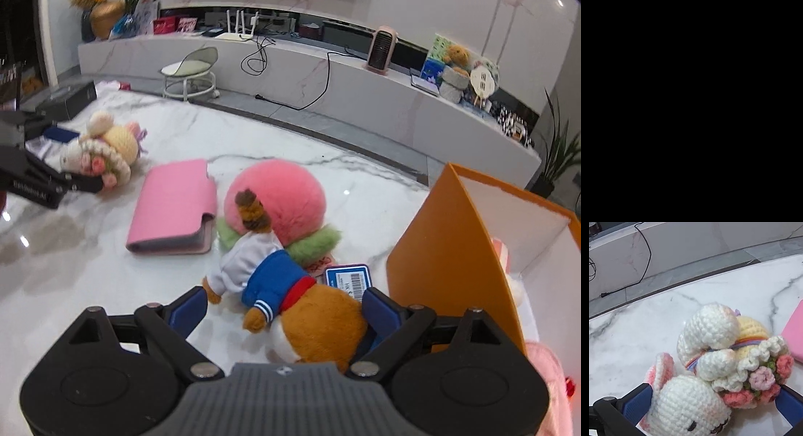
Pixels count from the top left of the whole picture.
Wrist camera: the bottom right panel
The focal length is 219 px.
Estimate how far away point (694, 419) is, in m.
0.120
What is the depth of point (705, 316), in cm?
13.3
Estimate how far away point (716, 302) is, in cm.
28.4
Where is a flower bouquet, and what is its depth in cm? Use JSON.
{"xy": [762, 378], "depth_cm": 12.3}
